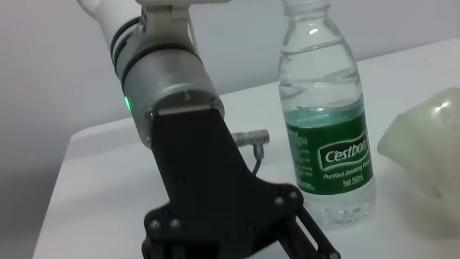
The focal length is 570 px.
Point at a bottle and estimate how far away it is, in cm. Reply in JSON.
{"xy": [320, 81], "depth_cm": 39.0}
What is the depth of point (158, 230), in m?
0.28
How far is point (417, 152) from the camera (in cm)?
43.6
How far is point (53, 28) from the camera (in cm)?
75.1
